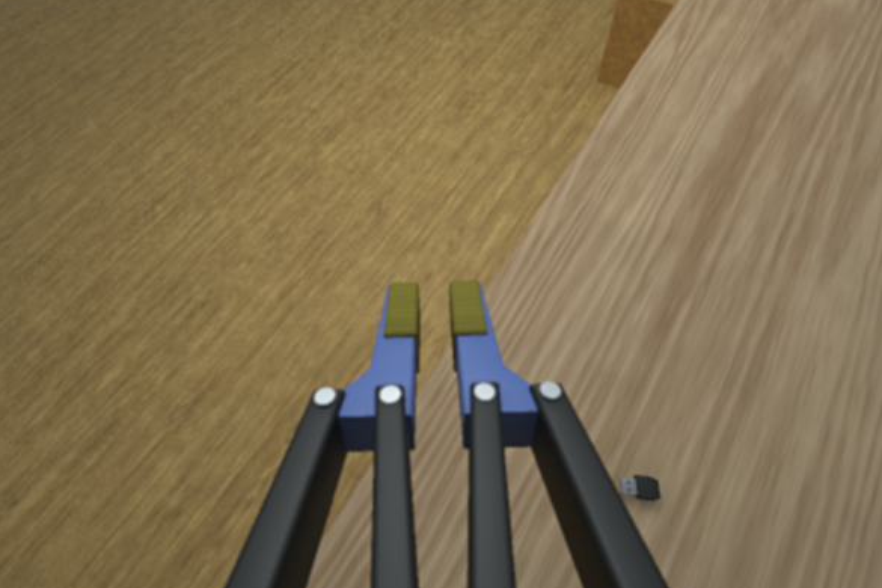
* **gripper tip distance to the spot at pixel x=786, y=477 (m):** 0.402
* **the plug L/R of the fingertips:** right
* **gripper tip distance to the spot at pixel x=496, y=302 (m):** 0.326
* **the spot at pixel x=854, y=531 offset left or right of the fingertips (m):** 0.331 to the right
